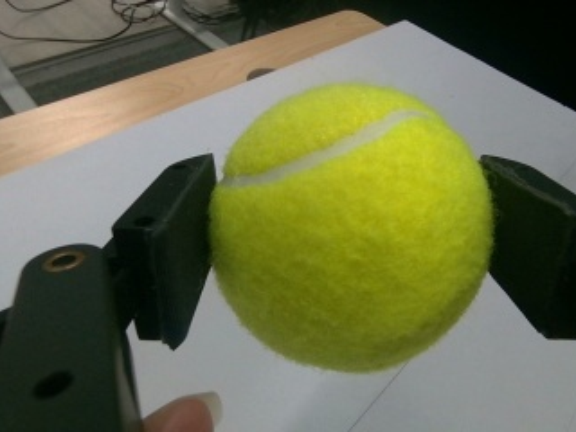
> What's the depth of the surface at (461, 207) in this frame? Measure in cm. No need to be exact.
7
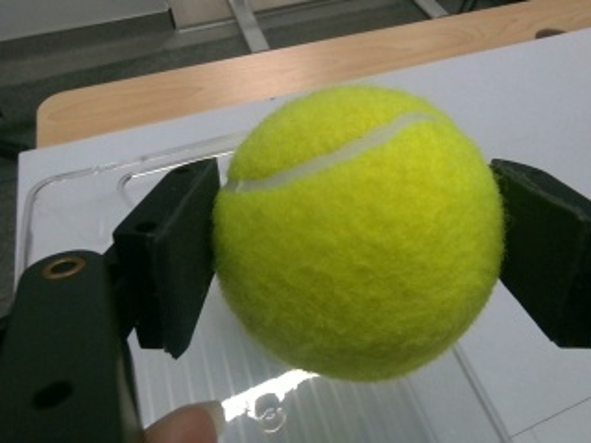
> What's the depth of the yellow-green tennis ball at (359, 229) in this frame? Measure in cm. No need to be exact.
6
